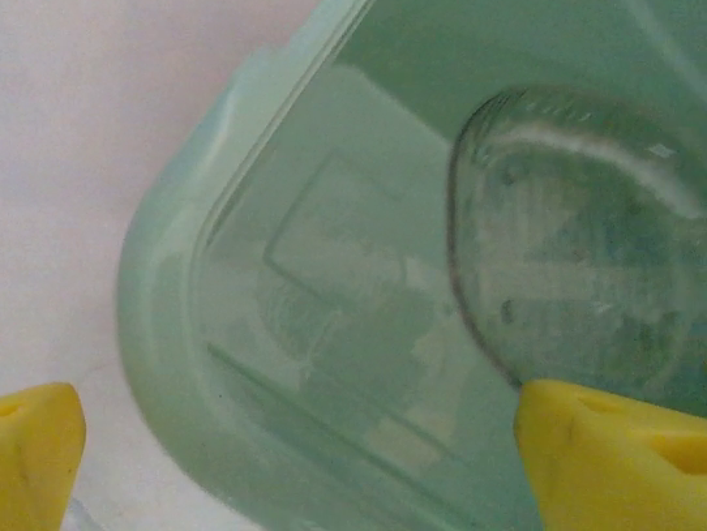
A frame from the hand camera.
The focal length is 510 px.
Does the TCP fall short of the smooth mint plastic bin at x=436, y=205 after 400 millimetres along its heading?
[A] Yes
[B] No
[B] No
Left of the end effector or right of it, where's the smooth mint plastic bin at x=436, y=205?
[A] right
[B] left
[A] right
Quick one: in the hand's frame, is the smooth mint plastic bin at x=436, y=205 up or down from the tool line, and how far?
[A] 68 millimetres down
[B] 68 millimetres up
[A] 68 millimetres down
